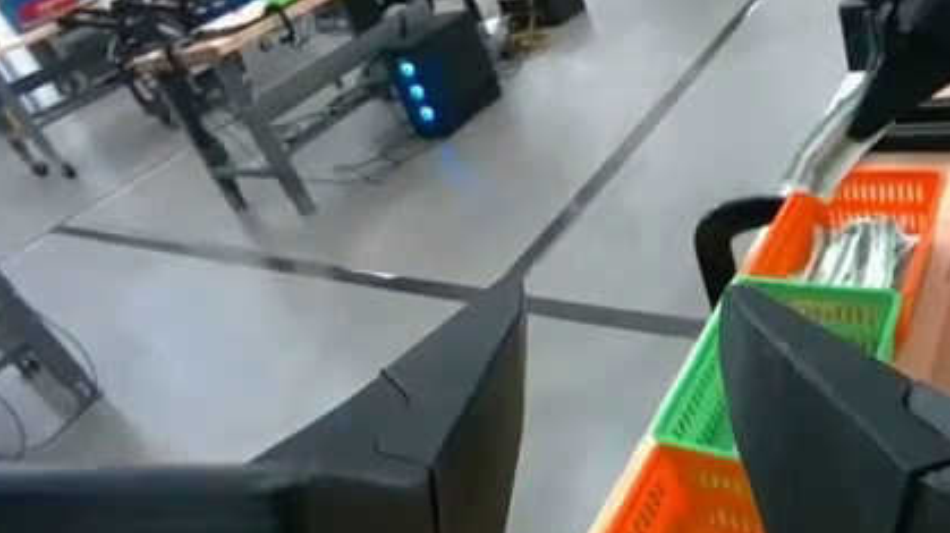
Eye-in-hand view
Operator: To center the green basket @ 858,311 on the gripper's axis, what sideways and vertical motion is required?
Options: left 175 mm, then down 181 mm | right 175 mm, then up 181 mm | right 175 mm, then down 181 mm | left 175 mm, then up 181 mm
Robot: right 175 mm, then down 181 mm
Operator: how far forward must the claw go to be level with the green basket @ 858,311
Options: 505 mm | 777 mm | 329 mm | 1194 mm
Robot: 329 mm
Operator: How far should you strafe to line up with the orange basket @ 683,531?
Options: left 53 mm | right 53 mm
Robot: right 53 mm
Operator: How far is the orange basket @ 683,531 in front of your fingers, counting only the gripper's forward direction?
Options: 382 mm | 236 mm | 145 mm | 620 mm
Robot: 236 mm
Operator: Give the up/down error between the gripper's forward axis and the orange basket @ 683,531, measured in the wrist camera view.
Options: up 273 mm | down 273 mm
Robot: down 273 mm
